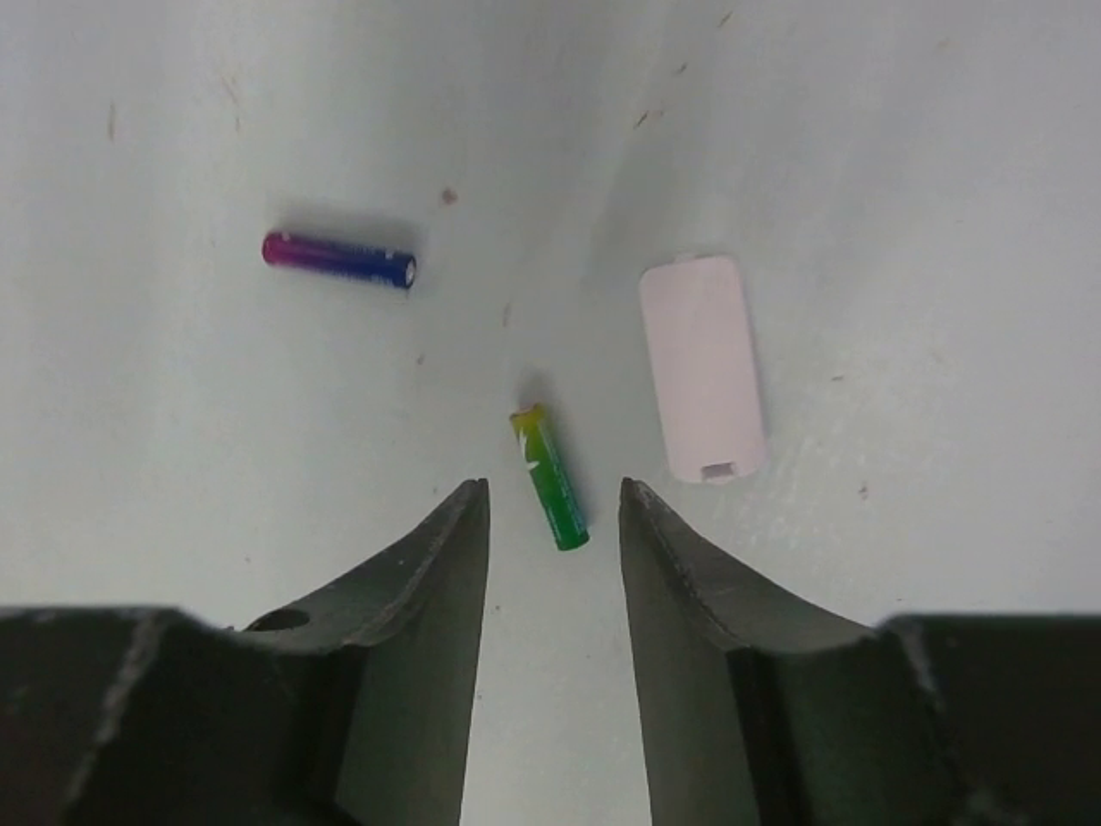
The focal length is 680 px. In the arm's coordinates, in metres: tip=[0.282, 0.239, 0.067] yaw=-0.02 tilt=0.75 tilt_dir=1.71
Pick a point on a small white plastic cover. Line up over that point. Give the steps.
Small white plastic cover: at (694, 302)
Spot straight below the gripper: (581, 448)
Error right in the picture ≈ 0.032 m
Error up in the picture ≈ 0.043 m
Picture right, in the arm's axes = (cos(yaw), sin(yaw)) = (cos(-0.02), sin(-0.02)) = (1.000, -0.020)
Picture up, in the arm's axes = (-sin(yaw), cos(yaw)) = (0.020, 1.000)
Move = error right * picture right + error up * picture up = 0.032 * (1.000, -0.020) + 0.043 * (0.020, 1.000) = (0.033, 0.042) m
New position = tip + move = (0.282, 0.239) + (0.033, 0.042) = (0.315, 0.281) m
Distance to move = sqrt(0.033^2 + 0.042^2) = 0.053 m
Already lined up (within 0.02 m)? 0.053 >= 0.02, so no
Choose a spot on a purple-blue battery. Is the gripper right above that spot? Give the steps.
Purple-blue battery: at (356, 262)
Spot straight below the gripper: (581, 448)
Error right in the picture ≈ -0.062 m
Error up in the picture ≈ 0.055 m
Picture right, in the arm's axes = (cos(yaw), sin(yaw)) = (cos(-0.02), sin(-0.02)) = (1.000, -0.020)
Picture up, in the arm's axes = (-sin(yaw), cos(yaw)) = (0.020, 1.000)
Move = error right * picture right + error up * picture up = -0.062 * (1.000, -0.020) + 0.055 * (0.020, 1.000) = (-0.061, 0.056) m
New position = tip + move = (0.282, 0.239) + (-0.061, 0.056) = (0.221, 0.295) m
Distance to move = sqrt((-0.061)^2 + 0.056^2) = 0.083 m
Lined up (within 0.02 m)? 0.083 >= 0.02, so no
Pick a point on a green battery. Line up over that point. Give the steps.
Green battery: at (528, 422)
Spot straight below the gripper: (581, 448)
Error right in the picture ≈ -0.014 m
Error up in the picture ≈ 0.010 m
Picture right, in the arm's axes = (cos(yaw), sin(yaw)) = (cos(-0.02), sin(-0.02)) = (1.000, -0.020)
Picture up, in the arm's axes = (-sin(yaw), cos(yaw)) = (0.020, 1.000)
Move = error right * picture right + error up * picture up = -0.014 * (1.000, -0.020) + 0.010 * (0.020, 1.000) = (-0.014, 0.010) m
New position = tip + move = (0.282, 0.239) + (-0.014, 0.010) = (0.268, 0.249) m
Distance to move = sqrt((-0.014)^2 + 0.010^2) = 0.017 m
Already lined up (within 0.02 m)? 0.017 < 0.02, so yes
